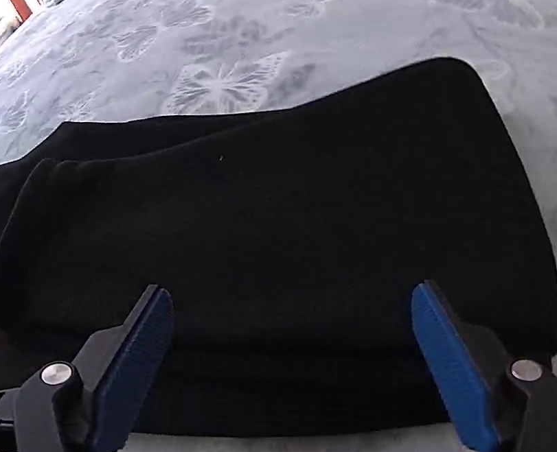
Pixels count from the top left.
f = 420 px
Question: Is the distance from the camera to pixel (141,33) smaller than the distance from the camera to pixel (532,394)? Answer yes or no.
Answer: no

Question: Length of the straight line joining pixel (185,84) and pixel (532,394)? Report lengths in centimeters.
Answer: 36.0 centimetres

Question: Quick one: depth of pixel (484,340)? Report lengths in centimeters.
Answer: 8.6 centimetres

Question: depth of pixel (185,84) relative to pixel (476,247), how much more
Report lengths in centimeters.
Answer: 20.5 centimetres

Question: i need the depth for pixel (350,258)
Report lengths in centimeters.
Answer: 17.4 centimetres

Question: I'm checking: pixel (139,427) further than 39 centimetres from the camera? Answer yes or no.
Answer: no

